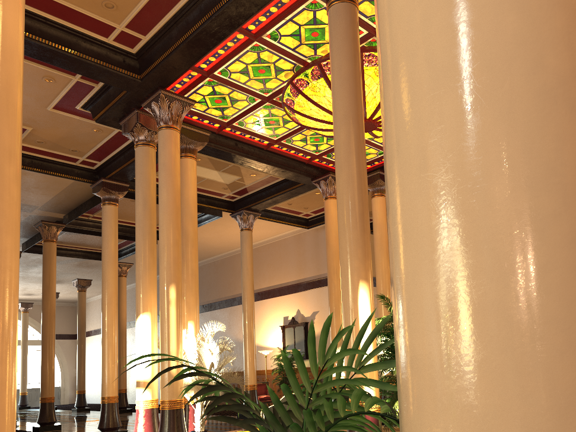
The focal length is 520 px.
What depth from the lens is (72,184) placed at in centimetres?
1404

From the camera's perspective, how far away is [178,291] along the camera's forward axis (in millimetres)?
8352

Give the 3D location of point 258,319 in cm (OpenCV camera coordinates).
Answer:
(-108, 397, 1968)

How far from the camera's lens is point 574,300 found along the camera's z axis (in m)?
0.61

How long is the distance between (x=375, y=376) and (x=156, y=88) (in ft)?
20.2

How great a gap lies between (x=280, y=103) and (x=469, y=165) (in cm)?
962

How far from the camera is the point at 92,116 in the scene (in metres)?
10.1

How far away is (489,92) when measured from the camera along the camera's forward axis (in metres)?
0.71

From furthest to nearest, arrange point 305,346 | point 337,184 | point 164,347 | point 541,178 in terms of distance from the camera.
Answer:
1. point 305,346
2. point 164,347
3. point 337,184
4. point 541,178

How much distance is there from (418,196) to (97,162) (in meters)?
12.6

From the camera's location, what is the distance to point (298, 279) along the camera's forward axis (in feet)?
60.3

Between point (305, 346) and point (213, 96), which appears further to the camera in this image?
point (305, 346)

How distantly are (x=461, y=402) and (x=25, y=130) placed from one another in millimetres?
11742

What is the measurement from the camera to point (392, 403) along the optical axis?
5.24 m

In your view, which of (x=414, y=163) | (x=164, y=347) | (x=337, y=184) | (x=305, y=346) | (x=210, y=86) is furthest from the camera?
(x=305, y=346)

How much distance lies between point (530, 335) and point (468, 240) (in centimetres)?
15

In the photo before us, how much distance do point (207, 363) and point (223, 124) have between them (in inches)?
191

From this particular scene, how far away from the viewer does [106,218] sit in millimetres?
12541

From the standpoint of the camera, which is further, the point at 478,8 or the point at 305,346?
the point at 305,346

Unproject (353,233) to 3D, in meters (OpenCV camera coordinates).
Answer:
(0.70, 0.19, 5.49)

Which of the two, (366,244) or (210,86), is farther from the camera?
(210,86)

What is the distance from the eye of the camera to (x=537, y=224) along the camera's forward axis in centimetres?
64

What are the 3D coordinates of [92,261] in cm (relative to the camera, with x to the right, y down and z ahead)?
(-818, 199, 2258)
